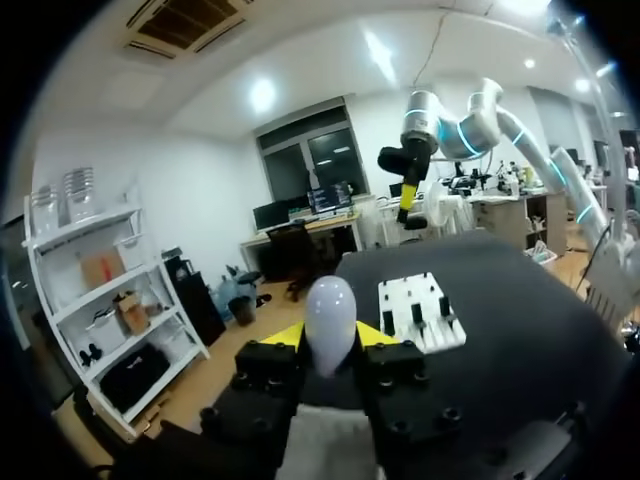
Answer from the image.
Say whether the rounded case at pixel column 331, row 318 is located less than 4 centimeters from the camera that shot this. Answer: no
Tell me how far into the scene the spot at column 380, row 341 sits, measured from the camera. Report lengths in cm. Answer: Depth: 8.8 centimeters.
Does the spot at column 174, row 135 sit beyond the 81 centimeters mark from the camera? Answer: yes
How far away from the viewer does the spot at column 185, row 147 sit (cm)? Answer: Depth: 198.5 centimeters.
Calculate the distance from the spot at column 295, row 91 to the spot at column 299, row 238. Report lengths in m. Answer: They're about 1.891 meters apart.
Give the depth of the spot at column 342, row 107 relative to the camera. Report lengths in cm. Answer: Maybe 274.9 centimeters.
